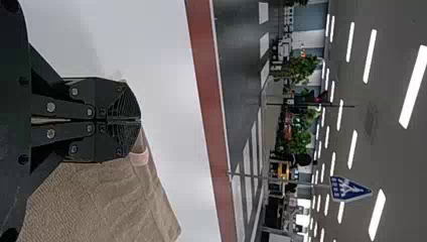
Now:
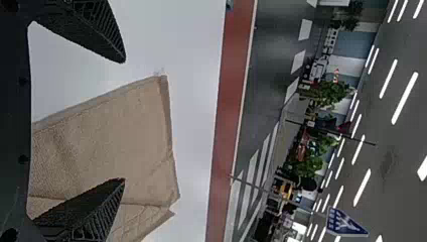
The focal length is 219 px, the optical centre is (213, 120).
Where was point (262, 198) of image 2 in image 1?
[263, 185]
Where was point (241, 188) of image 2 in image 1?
[241, 181]
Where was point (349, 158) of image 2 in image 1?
[334, 125]
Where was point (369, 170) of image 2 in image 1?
[354, 132]
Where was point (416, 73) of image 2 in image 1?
[374, 30]
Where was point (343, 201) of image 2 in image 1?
[338, 166]
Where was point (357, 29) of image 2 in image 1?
[310, 2]
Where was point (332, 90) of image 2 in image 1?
[303, 64]
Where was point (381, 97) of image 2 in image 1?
[348, 60]
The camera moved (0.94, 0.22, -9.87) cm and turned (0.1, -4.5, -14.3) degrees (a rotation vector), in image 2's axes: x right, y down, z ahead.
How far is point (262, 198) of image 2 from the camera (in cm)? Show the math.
In image 1: (263, 185)
Lens distortion: small
Corrected for the turn = (263, 185) rotated by (-0.1, 4.5, 14.3) degrees = (263, 199)
Shift in x = 263 - 262 = 1 px, too small to triangulate
Depth ~ 774.2 cm
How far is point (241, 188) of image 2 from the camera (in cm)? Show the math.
In image 1: (241, 181)
Lens distortion: small
Corrected for the turn = (241, 181) rotated by (-0.1, 4.5, 14.3) degrees = (242, 189)
Shift in x = 242 - 241 = 1 px, too small to triangulate
Depth ~ 469.4 cm
